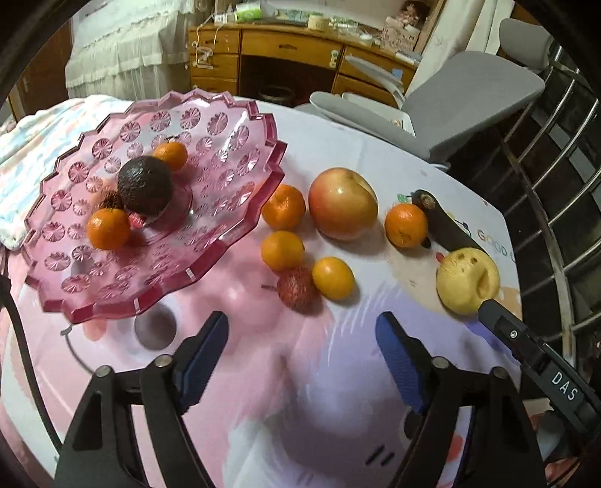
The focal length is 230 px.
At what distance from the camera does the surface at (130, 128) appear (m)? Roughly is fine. The camera is 0.20 metres from the surface at (130, 128).
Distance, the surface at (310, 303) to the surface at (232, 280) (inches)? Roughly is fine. I'd say 3 inches.
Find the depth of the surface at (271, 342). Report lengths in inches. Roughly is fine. 7 inches.
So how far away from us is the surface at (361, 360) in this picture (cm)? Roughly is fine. Estimated at 17 centimetres.
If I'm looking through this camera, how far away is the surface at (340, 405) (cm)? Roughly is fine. Estimated at 15 centimetres.
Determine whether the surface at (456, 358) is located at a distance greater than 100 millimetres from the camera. Yes
